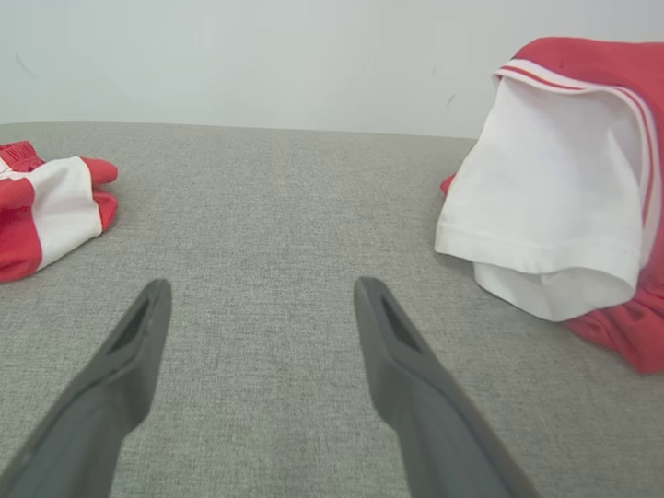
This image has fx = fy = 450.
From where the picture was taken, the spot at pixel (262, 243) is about 27.7 cm away.
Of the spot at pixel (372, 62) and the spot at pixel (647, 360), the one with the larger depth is the spot at pixel (372, 62).
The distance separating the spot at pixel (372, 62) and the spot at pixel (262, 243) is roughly 44.8 cm.
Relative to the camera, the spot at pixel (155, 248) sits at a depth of 26.3 cm.
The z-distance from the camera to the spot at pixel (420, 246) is 29.4 cm.
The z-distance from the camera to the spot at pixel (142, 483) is 15.7 cm.
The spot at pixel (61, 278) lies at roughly 23.2 cm from the camera.
